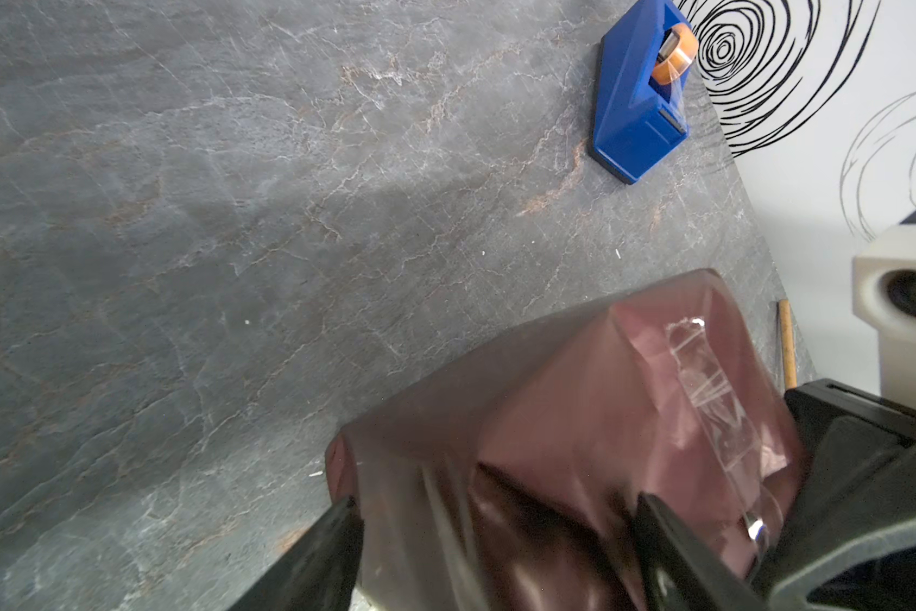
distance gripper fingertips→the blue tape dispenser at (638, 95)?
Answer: approximately 12.7 in
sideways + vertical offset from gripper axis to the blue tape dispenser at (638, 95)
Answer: right 4.7 in and up 3.7 in
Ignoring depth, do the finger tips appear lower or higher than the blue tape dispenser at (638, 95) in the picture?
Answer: lower
